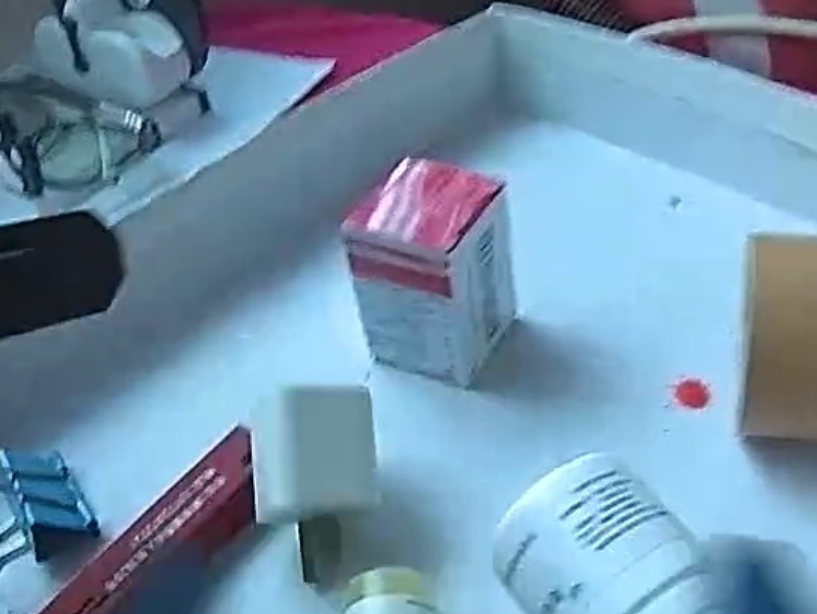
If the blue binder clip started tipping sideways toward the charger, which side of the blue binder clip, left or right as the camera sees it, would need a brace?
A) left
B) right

B

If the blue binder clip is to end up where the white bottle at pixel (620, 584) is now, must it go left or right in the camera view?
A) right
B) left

A

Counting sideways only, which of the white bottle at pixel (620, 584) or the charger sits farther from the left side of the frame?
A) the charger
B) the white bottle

B

